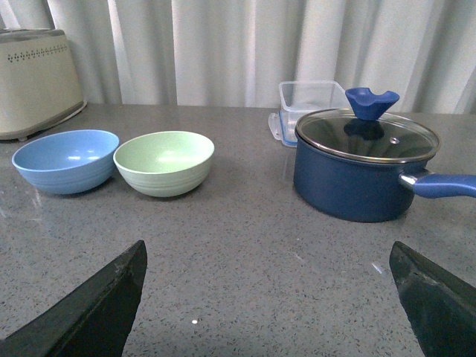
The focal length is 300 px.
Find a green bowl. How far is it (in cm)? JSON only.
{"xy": [164, 163], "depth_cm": 46.0}
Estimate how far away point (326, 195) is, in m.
0.358
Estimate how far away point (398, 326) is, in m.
0.241
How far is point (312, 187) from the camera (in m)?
0.371
